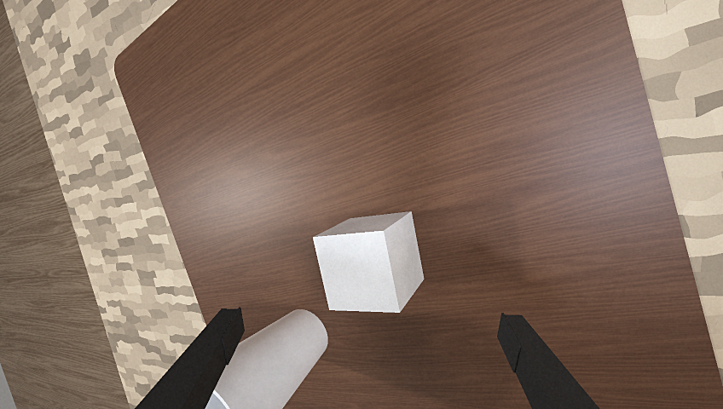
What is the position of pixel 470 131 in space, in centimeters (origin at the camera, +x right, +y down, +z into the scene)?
(6.9, -4.6, 21.5)

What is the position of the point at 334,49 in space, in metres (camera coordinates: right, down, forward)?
(-0.019, -0.112, 0.244)

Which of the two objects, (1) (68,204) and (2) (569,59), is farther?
(1) (68,204)

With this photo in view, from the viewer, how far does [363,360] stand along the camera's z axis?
29.1 cm

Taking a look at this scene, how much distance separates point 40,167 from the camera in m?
2.010

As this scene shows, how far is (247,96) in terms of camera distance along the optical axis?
28.9 centimetres

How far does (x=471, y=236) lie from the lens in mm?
228

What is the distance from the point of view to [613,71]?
0.580 ft

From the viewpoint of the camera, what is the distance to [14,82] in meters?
1.942

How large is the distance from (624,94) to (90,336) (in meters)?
2.892

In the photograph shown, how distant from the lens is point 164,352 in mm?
436

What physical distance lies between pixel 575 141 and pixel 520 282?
93 mm

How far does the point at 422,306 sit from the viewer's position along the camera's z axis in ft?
0.837

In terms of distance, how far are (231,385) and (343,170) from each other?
16.3cm

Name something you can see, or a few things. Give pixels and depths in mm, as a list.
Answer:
- cube [370, 262]: 207 mm
- cup [271, 364]: 241 mm

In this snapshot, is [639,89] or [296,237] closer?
[639,89]

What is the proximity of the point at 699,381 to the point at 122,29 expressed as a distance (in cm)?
53.6

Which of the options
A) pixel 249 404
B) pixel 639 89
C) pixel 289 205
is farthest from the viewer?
pixel 289 205
